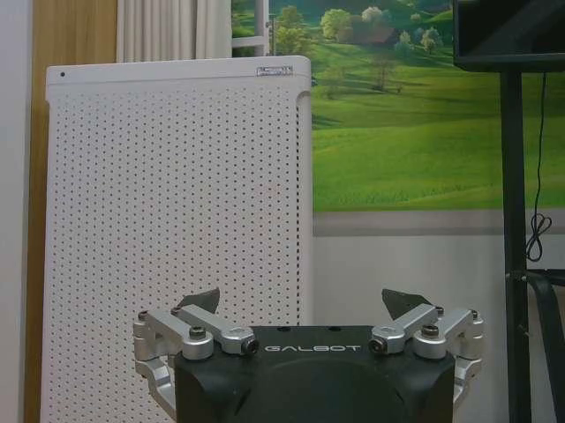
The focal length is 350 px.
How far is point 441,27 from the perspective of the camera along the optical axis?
1148 mm

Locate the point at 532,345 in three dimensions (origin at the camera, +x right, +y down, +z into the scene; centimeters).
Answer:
(79.3, 40.6, 109.4)

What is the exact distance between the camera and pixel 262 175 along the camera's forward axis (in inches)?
26.15

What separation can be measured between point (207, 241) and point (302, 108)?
316mm

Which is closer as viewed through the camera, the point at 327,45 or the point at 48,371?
the point at 48,371

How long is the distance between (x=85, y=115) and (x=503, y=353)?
4.399ft

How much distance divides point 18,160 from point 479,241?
1281mm

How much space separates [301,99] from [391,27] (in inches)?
28.37

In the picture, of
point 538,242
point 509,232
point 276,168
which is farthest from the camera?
point 538,242

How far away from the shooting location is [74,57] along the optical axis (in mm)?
897

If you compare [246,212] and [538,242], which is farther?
[538,242]

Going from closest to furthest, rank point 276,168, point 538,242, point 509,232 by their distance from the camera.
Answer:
point 276,168, point 509,232, point 538,242

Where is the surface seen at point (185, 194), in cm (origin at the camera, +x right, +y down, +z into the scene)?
(-18.8, -4.6, 67.4)

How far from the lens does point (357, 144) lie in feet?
3.823

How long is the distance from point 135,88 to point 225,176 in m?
0.258

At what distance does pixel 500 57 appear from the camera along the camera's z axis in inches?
34.92

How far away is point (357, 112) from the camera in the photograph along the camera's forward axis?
1.168 m

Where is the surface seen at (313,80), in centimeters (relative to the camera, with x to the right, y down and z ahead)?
(10.6, -47.1, 118.5)

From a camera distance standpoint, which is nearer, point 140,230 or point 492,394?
point 140,230

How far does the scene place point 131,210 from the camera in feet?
2.237

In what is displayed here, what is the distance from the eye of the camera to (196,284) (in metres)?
0.666

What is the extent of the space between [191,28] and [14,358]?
998mm

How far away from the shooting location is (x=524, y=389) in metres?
0.967
